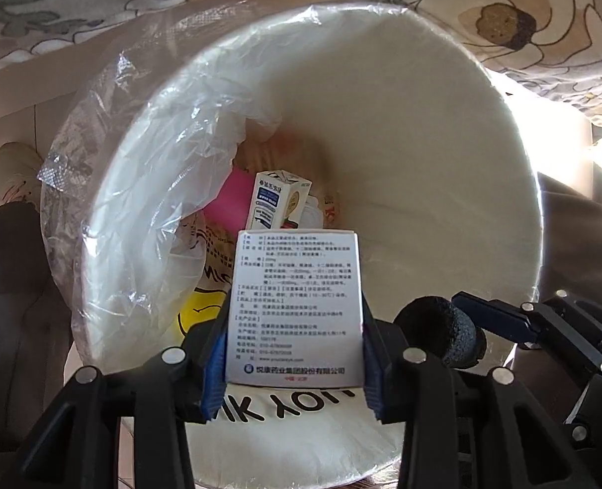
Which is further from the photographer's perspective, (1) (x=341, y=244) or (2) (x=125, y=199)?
(1) (x=341, y=244)

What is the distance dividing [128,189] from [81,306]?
0.041m

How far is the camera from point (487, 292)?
18.9cm

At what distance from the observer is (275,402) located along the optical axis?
205 mm

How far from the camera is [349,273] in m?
0.101

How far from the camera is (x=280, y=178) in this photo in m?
0.273

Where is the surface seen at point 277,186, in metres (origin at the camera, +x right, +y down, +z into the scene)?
(-0.021, -0.052, 0.269)

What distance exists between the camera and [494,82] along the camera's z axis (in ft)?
0.348

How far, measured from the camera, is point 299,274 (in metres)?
0.101

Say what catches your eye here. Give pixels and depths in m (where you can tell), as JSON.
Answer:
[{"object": "shoe", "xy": [14, 172]}, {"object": "white trash bin", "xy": [469, 152], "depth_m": 0.156}, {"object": "white medicine box", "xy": [295, 306], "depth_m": 0.095}]

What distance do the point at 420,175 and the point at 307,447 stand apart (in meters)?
0.214

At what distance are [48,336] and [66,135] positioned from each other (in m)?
0.198

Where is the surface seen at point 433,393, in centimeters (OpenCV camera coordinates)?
(3.2, 3.7, 6.3)

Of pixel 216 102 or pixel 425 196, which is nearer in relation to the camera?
pixel 216 102

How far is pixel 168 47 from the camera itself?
2.93 inches

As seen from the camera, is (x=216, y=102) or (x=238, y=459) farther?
(x=238, y=459)

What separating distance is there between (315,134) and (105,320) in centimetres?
24.2

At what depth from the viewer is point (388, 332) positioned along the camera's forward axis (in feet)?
0.299
